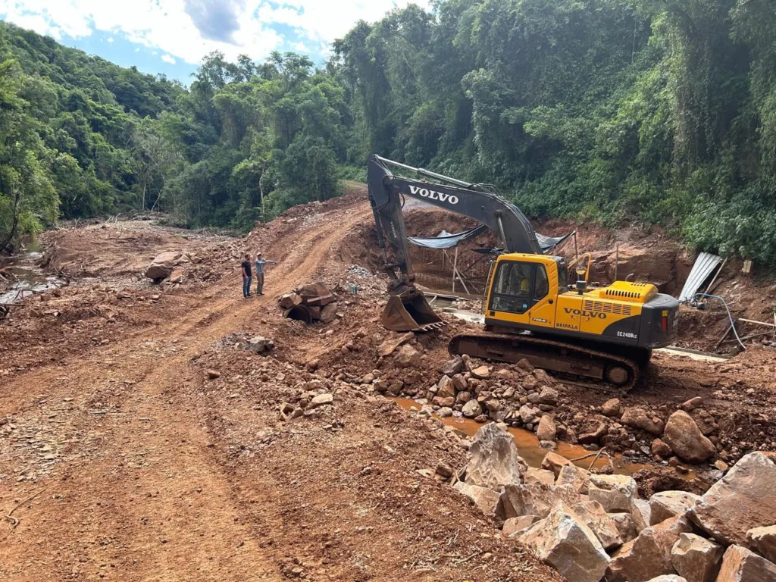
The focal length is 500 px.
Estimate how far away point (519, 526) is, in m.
4.312
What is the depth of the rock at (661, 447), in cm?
737.1
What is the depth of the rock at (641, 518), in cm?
448.0
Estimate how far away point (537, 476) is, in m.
6.066
